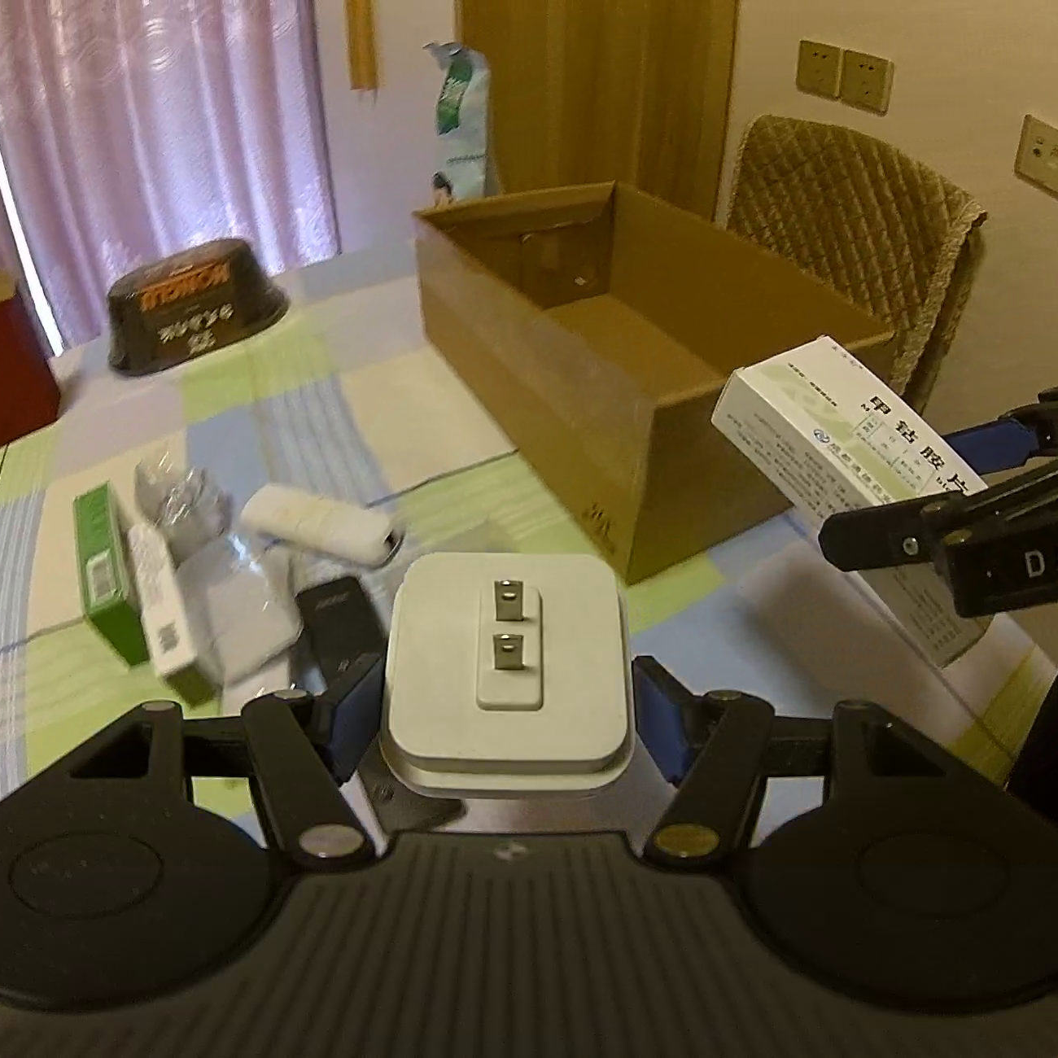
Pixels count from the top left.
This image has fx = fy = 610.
Query: For an observer way out past the white plug adapter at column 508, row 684 and the white remote, facing the camera, which would be the foreground object, the white remote or the white plug adapter?
Result: The white remote.
Query: Suppose someone pokes the green box at column 110, row 604 so it slides left in the picture; does it go toward the centre or away from the centre of the frame?
Result: Away from the centre.
